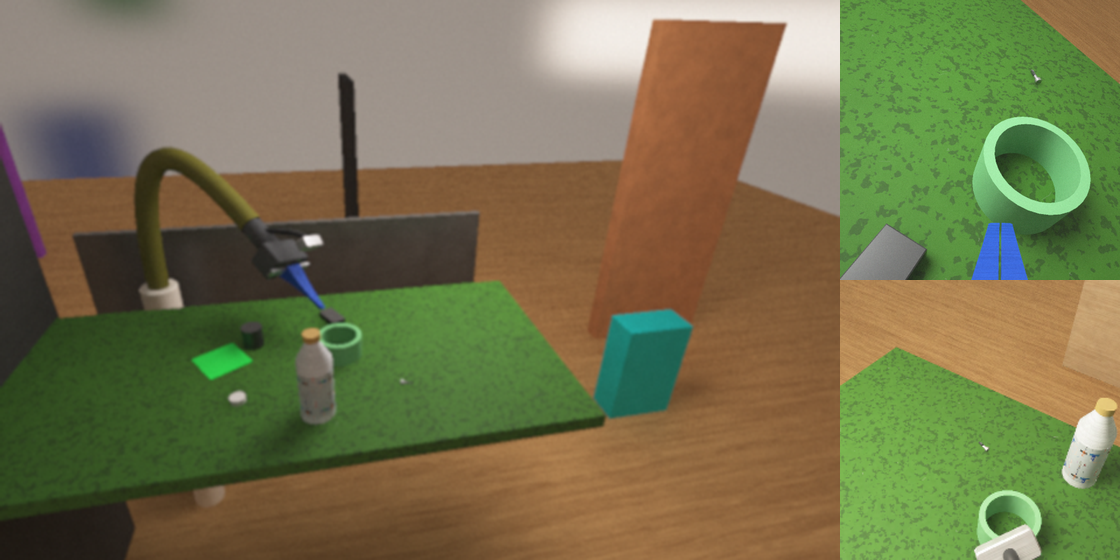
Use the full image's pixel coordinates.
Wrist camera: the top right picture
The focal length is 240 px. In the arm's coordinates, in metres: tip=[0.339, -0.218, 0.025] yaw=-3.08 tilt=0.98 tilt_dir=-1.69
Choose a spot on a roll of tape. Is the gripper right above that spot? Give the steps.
Roll of tape: pixel (1046, 153)
Going straight down, the gripper lands at: (974, 257)
Offset right in the image ≈ 0.063 m
Offset up in the image ≈ 0.098 m
Image right, in the arm's axes = (cos(yaw), sin(yaw)) = (cos(-3.08), sin(-3.08)) = (-0.998, -0.062)
Image up, in the arm's axes = (-sin(yaw), cos(yaw)) = (0.062, -0.998)
Move = offset right × image right + offset up × image up = 0.063 × (-0.998, -0.062) + 0.098 × (0.062, -0.998) = (-0.057, -0.102) m
Goal = tip + move = (0.339, -0.218) + (-0.057, -0.102) = (0.282, -0.320) m
Length of the move = √((-0.057)² + (-0.102)²) = 0.117 m
Lined up (within 0.02 m)? 0.117 ≥ 0.02, so no
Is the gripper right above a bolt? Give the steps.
Bolt: pixel (1037, 79)
Going straight down, the gripper lands at: (974, 257)
Offset right in the image ≈ 0.069 m
Offset up in the image ≈ 0.234 m
Image right, in the arm's axes = (cos(yaw), sin(yaw)) = (cos(-3.08), sin(-3.08)) = (-0.998, -0.062)
Image up, in the arm's axes = (-sin(yaw), cos(yaw)) = (0.062, -0.998)
Move = offset right × image right + offset up × image up = 0.069 × (-0.998, -0.062) + 0.234 × (0.062, -0.998) = (-0.054, -0.238) m
Goal = tip + move = (0.339, -0.218) + (-0.054, -0.238) = (0.285, -0.456) m
Length of the move = √((-0.054)² + (-0.238)²) = 0.244 m
Lined up (within 0.02 m)? 0.244 ≥ 0.02, so no
